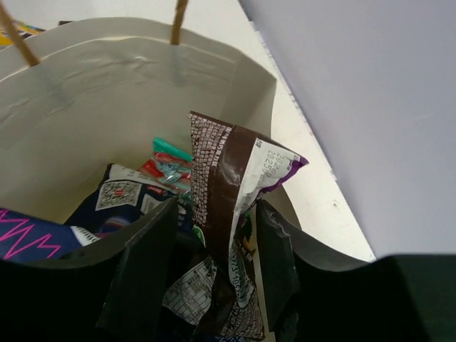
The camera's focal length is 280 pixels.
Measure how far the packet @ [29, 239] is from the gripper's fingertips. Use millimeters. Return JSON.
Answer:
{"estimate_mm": 83}
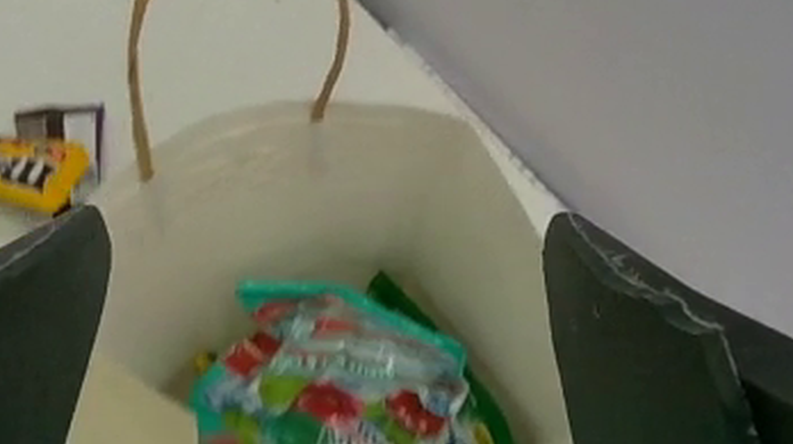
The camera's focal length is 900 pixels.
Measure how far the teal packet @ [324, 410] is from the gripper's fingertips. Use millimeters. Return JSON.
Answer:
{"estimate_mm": 286}
